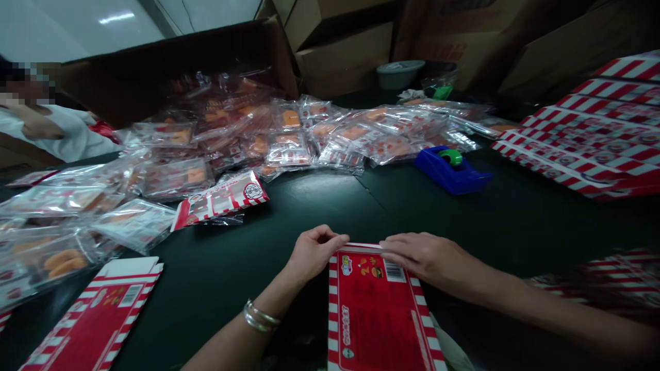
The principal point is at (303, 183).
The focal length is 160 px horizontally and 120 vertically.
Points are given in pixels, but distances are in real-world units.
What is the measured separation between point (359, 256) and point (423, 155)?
1.173 feet

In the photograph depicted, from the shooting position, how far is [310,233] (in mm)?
268

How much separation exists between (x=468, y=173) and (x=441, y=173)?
46 millimetres

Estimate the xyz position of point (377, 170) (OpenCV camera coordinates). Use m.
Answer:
(0.209, -0.050, 0.456)

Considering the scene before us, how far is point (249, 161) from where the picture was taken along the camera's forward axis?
583 millimetres

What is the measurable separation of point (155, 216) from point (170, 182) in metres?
0.139

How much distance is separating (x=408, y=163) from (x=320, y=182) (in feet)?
0.835

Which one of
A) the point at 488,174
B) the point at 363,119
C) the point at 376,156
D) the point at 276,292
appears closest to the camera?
the point at 276,292

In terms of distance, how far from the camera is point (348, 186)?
0.428 m

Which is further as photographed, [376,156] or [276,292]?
[376,156]

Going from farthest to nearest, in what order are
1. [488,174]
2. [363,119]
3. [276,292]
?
[363,119], [488,174], [276,292]

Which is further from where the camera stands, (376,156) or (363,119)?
(363,119)

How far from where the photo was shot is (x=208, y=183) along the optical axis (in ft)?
1.694

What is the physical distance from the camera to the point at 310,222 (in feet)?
1.249

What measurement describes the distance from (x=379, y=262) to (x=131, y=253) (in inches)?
21.51

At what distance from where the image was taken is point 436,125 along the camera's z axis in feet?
1.618

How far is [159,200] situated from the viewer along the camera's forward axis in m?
0.513

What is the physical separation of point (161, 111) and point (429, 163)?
988mm

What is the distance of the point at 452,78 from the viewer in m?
0.639

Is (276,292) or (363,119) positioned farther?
(363,119)

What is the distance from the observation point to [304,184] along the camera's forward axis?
470mm

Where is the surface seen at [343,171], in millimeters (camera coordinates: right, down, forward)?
(121, -50, 477)

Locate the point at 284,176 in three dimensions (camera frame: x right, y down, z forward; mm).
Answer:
(-58, -33, 529)
